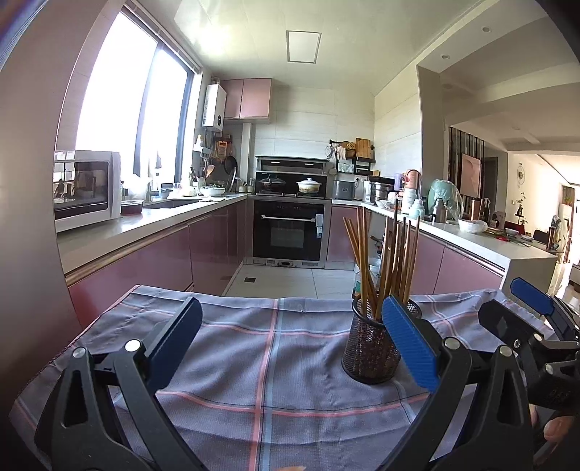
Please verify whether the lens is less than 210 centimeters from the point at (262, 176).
no
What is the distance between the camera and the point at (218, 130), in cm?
Its depth is about 236.3 centimeters.
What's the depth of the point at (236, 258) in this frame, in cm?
It's roughly 209.5 centimeters from the lens.
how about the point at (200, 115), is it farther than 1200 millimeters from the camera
yes
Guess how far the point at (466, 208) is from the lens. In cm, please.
Depth: 282.9 centimeters.
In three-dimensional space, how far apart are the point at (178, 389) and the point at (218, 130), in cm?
The distance is about 270.4 centimeters.
